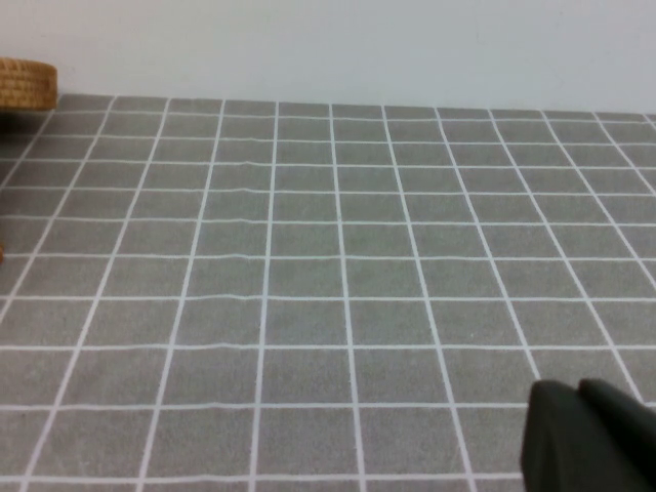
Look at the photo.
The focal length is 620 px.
Q: From where the camera is, is the spot at pixel [414, 450] the more distant one compared to the spot at pixel [651, 57]? Yes or no?
A: no
Q: From the camera's point of view, which is nearer: the spot at pixel [16, 114] or the spot at pixel [547, 96]?
A: spot at pixel [16, 114]
Q: Tell me which of the spot at pixel [254, 30] and the spot at pixel [295, 402] sits nearer to the lens.
A: spot at pixel [295, 402]
Q: Depth of the spot at pixel [593, 431] from the viewer (millimeters)? No need to be exact. Just the number.
A: 94
Q: Taking depth into account, what's the distance between the spot at pixel [593, 431] and the spot at pixel [651, 57] (millimeters)? No need to be exact. Just the number.
A: 652
